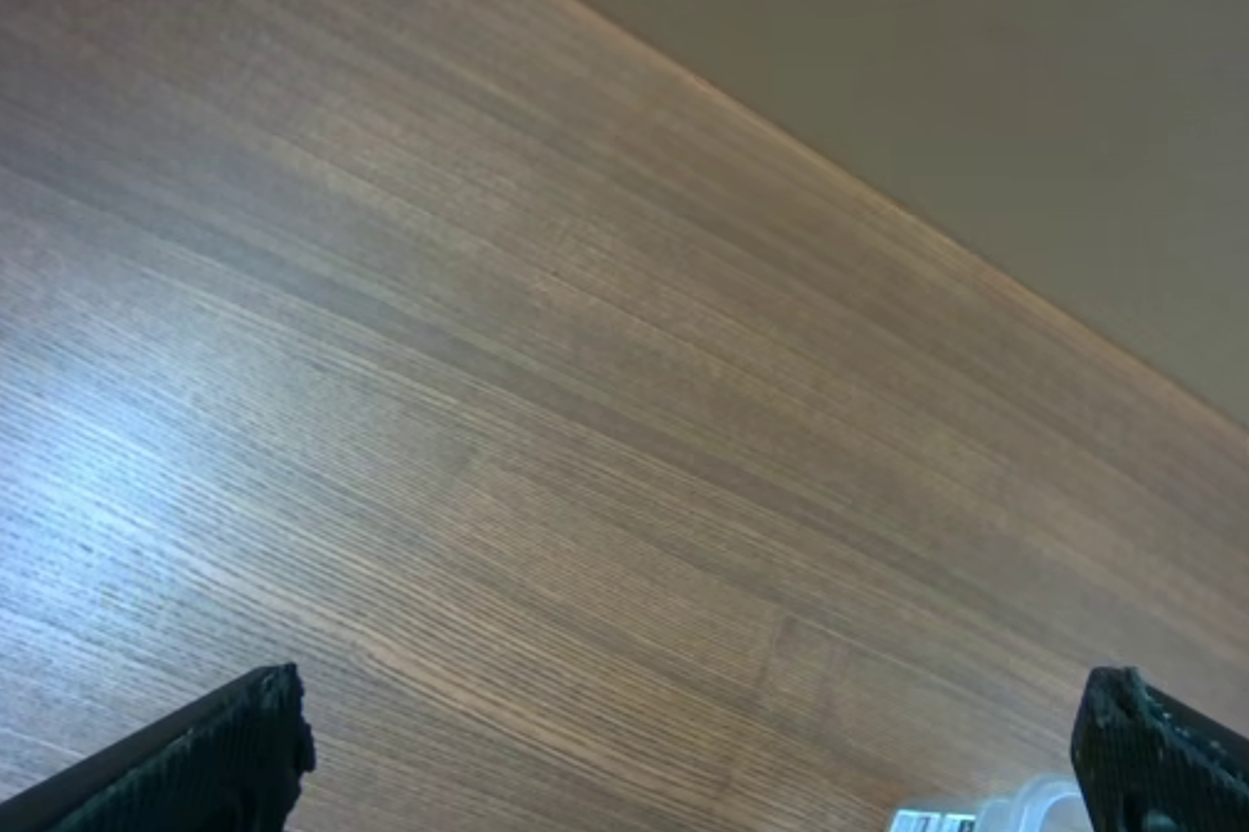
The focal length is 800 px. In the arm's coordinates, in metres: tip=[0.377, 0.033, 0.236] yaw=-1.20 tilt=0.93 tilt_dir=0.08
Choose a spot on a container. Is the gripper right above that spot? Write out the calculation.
Container: at (1025, 830)
Spot straight below the gripper: (457, 753)
Error right in the picture ≈ 0.184 m
Error up in the picture ≈ -0.023 m
Picture right, in the arm's axes = (cos(yaw), sin(yaw)) = (cos(-1.20), sin(-1.20)) = (0.362, -0.932)
Picture up, in the arm's axes = (-sin(yaw), cos(yaw)) = (0.932, 0.362)
Move = error right · picture right + error up · picture up = 0.184 · (0.362, -0.932) + (-0.023) · (0.932, 0.362) = (0.045, -0.180) m
Goal = tip + move = (0.377, 0.033) + (0.045, -0.180) = (0.422, -0.147) m
Distance to move = √(0.045² + (-0.180)²) = 0.186 m
Lined up (within 0.02 m)? 0.186 ≥ 0.02, so no
